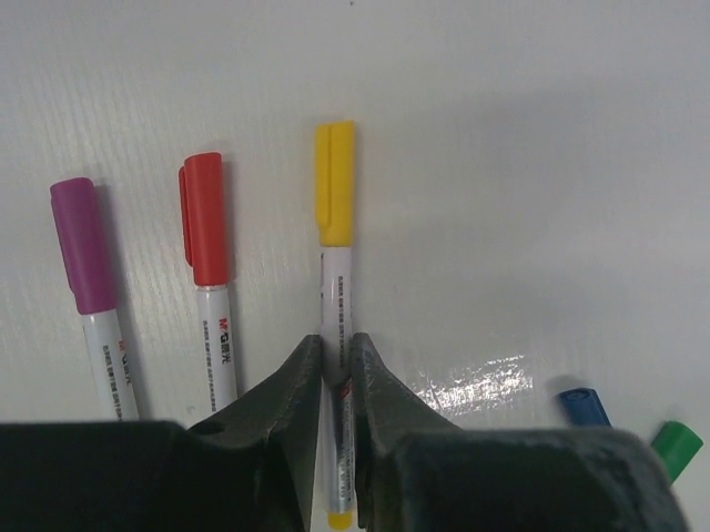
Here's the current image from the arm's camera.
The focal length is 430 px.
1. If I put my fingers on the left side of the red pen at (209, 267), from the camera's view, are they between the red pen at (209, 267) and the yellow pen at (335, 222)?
no
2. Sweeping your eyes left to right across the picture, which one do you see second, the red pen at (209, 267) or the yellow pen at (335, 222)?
the yellow pen
